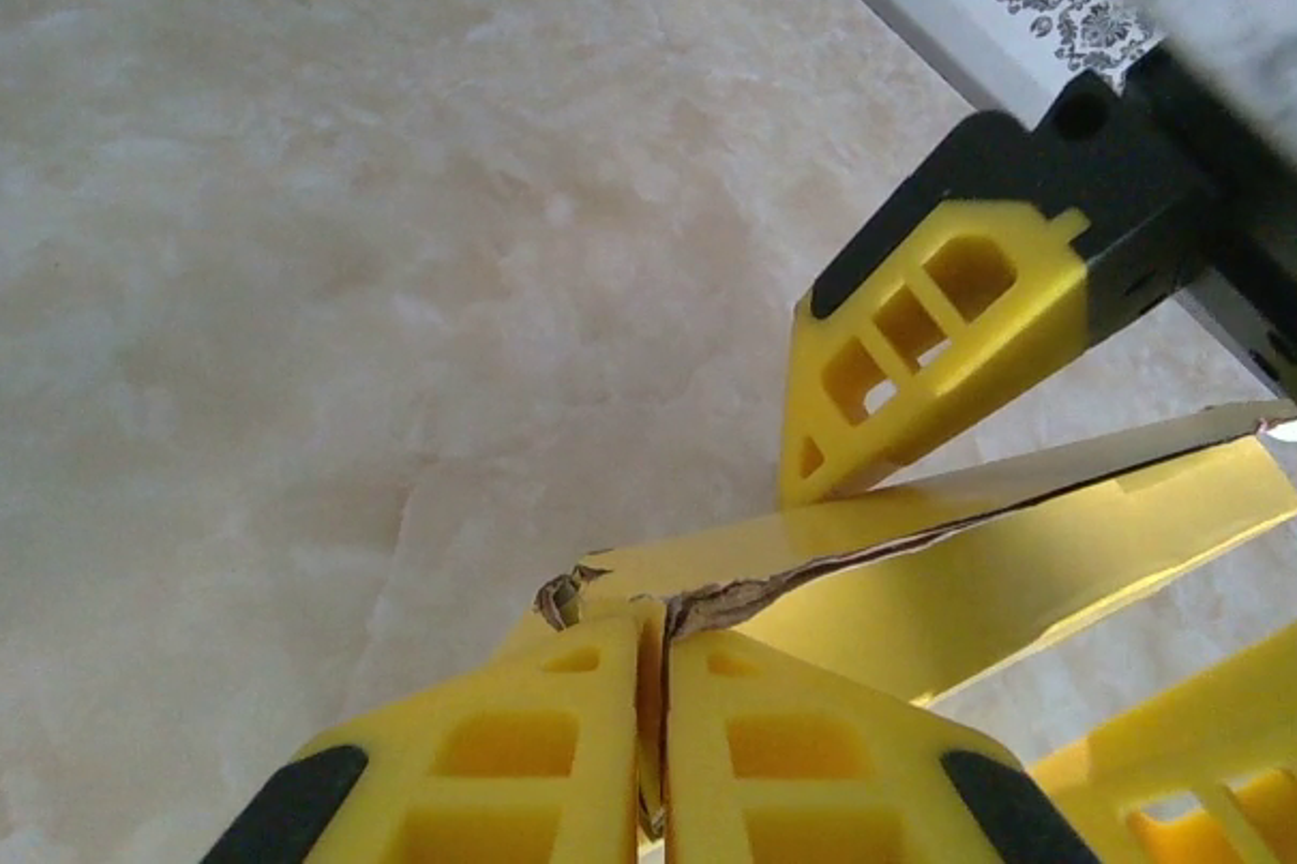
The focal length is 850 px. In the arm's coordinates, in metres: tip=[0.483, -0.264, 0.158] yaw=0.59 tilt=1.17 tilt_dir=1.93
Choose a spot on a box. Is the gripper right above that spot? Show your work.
Box: pixel (1004, 567)
Where the gripper would land: (359, 833)
Gap right in the picture ≈ 0.064 m
Gap up in the picture ≈ 0.025 m
Picture right, in the arm's axes = (cos(yaw), sin(yaw)) = (cos(0.59), sin(0.59)) = (0.831, 0.556)
Picture up, in the arm's axes = (-sin(yaw), cos(yaw)) = (-0.556, 0.831)
Move = gap right × picture right + gap up × picture up = 0.064 × (0.831, 0.556) + 0.025 × (-0.556, 0.831) = (0.039, 0.056) m
New position = tip + move = (0.483, -0.264) + (0.039, 0.056) = (0.522, -0.208) m
Distance to move = √(0.039² + 0.056²) = 0.068 m
Lined up (within 0.02 m)? 0.068 ≥ 0.02, so no
